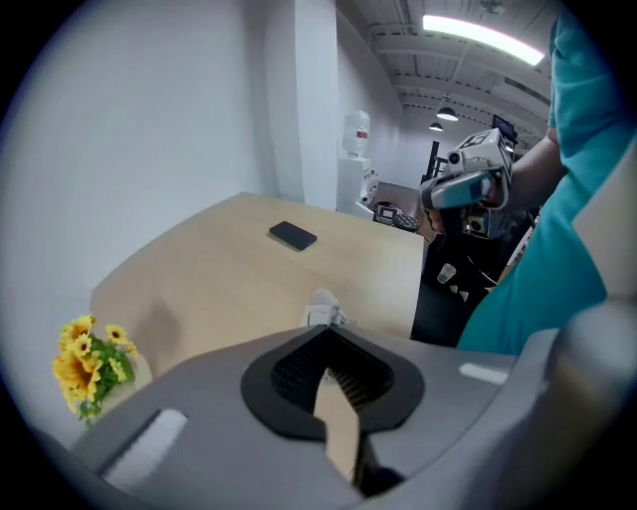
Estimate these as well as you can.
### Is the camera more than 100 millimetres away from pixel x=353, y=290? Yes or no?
yes

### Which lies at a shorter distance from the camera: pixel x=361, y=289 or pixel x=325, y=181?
pixel x=361, y=289

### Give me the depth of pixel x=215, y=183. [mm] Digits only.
681

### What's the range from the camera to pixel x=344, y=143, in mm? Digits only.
1306

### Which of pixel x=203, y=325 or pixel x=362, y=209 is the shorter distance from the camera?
pixel x=203, y=325

